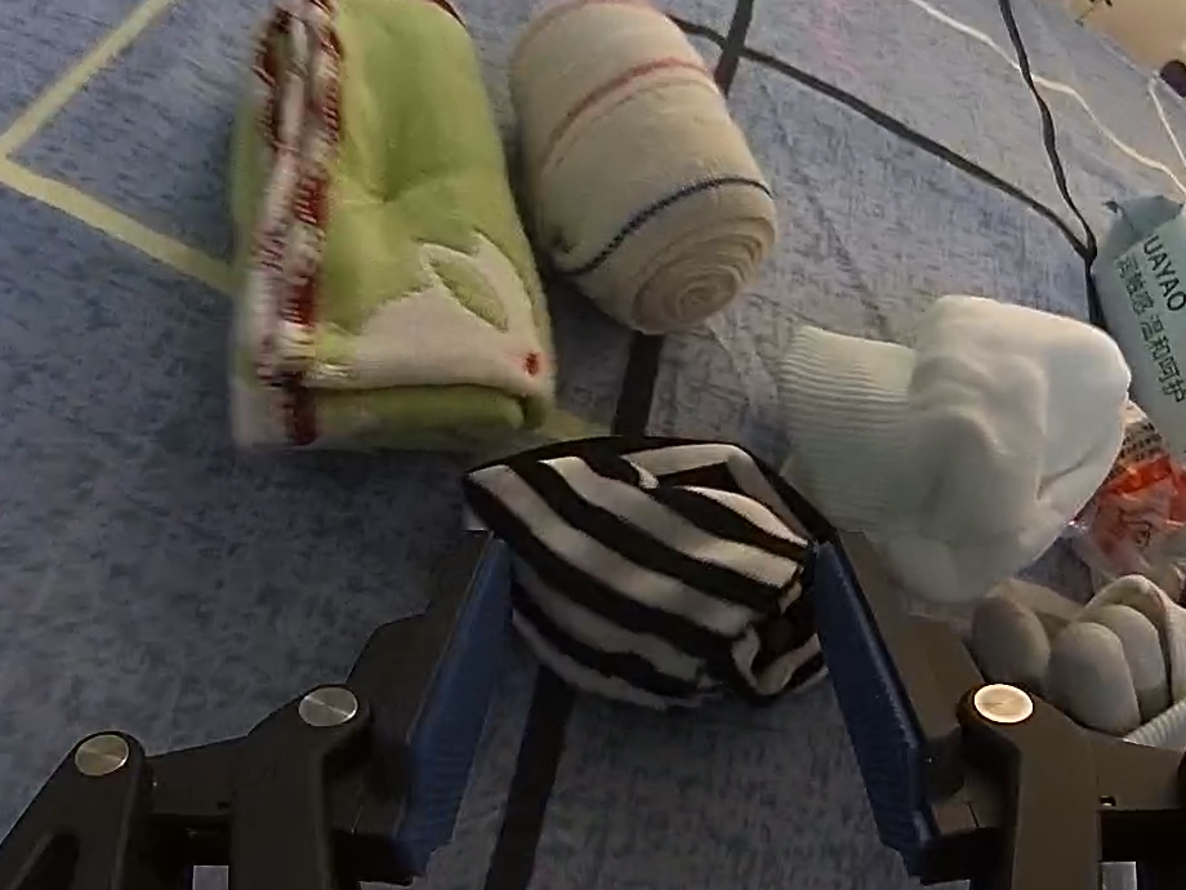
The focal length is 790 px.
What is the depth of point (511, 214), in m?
0.149
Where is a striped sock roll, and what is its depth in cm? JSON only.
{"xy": [658, 559], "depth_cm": 12.2}
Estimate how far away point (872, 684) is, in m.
0.085
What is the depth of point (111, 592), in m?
0.105
